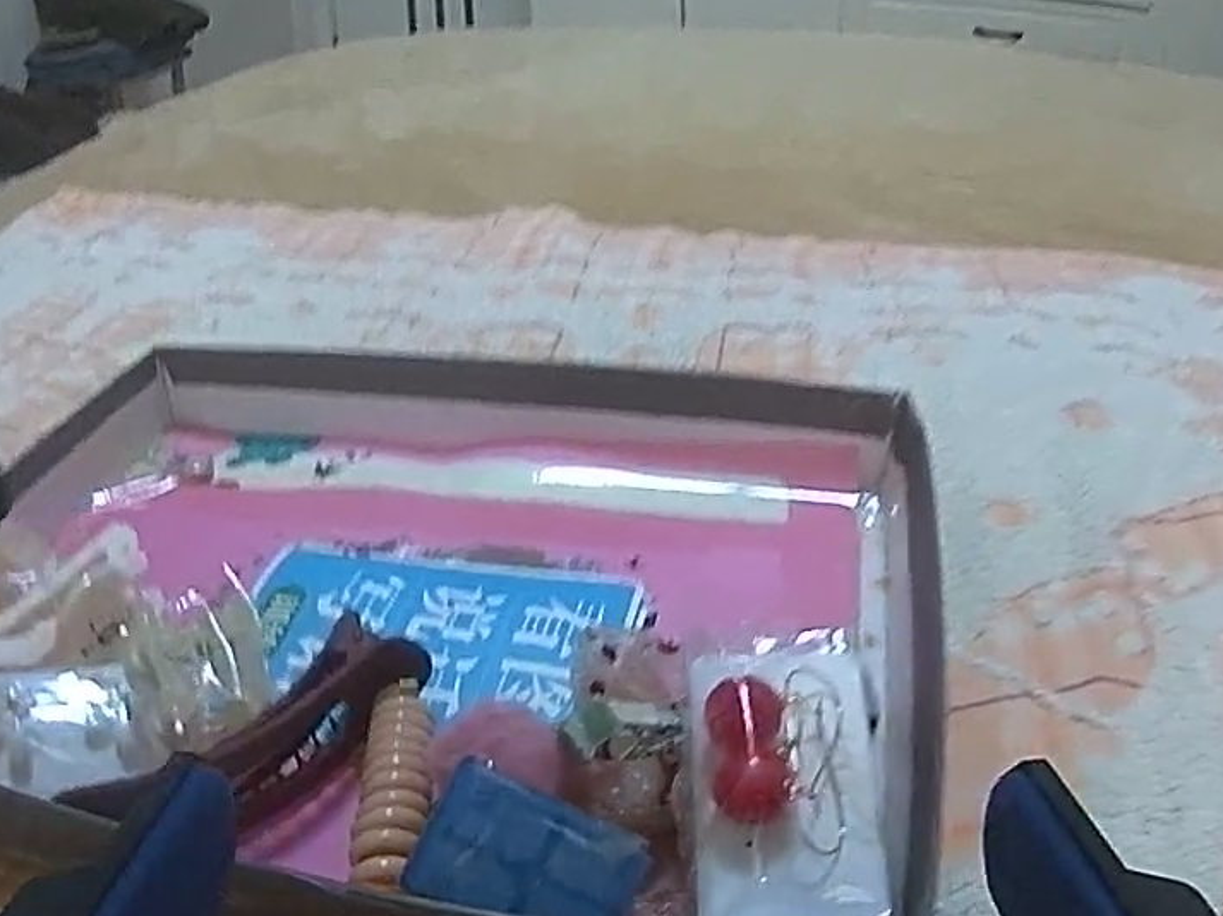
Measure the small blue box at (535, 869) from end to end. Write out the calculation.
Real size ≈ 4.3 cm
Endpoints: (429, 818), (625, 913)
Size in pixels = √((625 − 429)² + (913 − 818)²) = 218 px
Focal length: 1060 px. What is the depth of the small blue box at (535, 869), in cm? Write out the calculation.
Depth = focal length × real size ÷ size in pixels = 1060 × 4.3 ÷ 218 = 20.9 cm
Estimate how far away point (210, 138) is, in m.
0.948
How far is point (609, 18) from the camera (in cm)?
251.1
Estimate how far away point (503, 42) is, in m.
1.498
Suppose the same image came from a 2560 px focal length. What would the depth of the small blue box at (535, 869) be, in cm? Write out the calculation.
Depth = focal length × real size ÷ size in pixels = 2560 × 4.3 ÷ 218 = 50.5 cm
